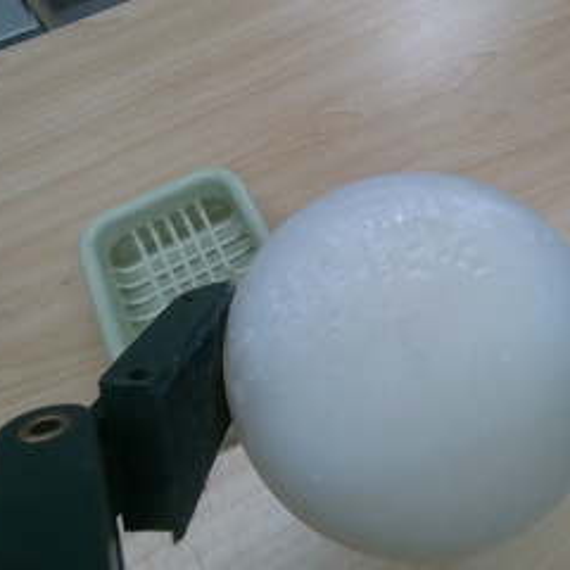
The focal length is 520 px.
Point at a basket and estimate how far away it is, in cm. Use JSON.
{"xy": [174, 252], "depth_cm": 25.5}
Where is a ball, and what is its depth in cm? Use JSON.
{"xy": [419, 362], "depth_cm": 7.3}
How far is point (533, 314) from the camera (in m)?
0.076
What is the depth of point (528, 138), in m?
0.293
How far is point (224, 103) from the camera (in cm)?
32.0
